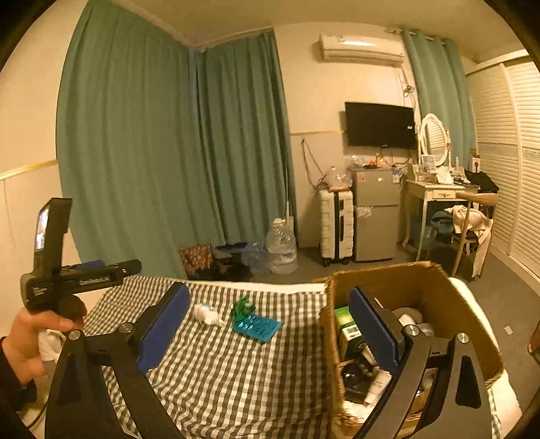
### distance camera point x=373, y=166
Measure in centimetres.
159.0 centimetres.

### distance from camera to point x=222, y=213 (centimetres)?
228.5 centimetres.

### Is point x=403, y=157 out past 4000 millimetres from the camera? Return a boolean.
False

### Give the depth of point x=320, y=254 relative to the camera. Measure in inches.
78.4 inches.

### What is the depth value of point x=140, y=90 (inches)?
42.2 inches.

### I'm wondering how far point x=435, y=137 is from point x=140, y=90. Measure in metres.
2.640 metres.

